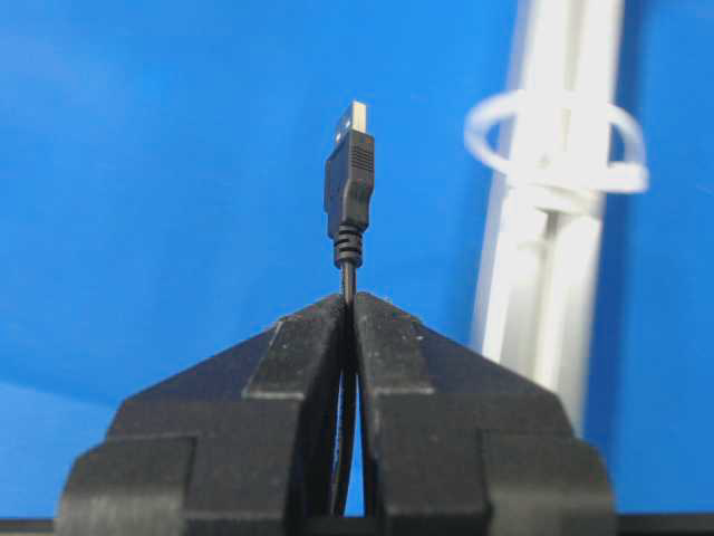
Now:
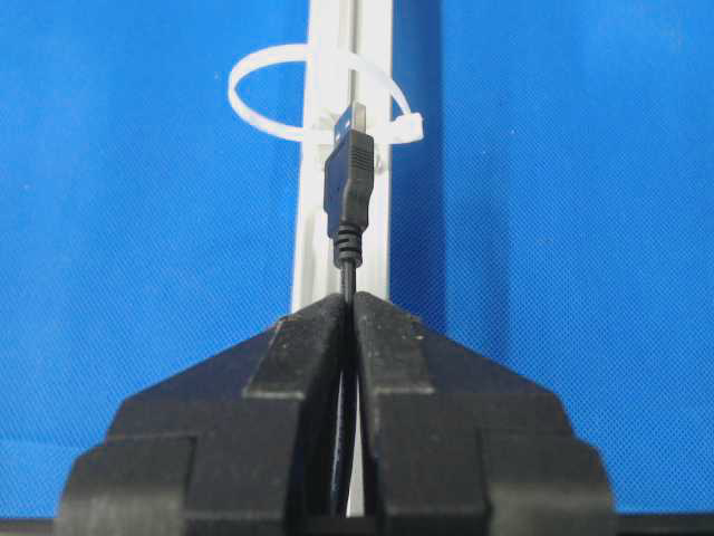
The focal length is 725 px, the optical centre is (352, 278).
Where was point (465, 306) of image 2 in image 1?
[649, 358]
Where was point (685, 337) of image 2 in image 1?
out of view
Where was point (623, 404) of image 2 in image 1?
out of view
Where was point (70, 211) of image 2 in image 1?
[263, 211]
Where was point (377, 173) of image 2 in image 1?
[586, 215]
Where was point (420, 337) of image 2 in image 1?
on the gripper
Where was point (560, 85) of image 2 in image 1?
out of view
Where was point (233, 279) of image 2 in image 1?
[418, 300]
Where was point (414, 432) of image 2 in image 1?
on the gripper
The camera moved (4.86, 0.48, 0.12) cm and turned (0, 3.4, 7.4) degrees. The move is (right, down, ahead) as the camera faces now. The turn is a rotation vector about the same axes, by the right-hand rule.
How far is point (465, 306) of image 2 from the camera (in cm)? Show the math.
Same point in image 1: (649, 358)
Lens distortion: small
Without the rotation = (649, 358) rotated by (0, -3.4, -7.4) degrees = (608, 321)
Disparity in x = 608 - 465 = 143 px
Pixels from centre = 608 - 352 = 256 px
Depth = (focal length * move right - pixels from centre * move ahead) / disparity = (725 * 4.86 - 256 * 0.12) / 143 = (3523.5 - 30.72) / 143 = 3492.78 / 143 = 24.4 cm
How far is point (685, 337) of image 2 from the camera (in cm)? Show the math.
Same point in image 1: out of view, so can't triangulate
Depth by eye ~ 24.4 cm
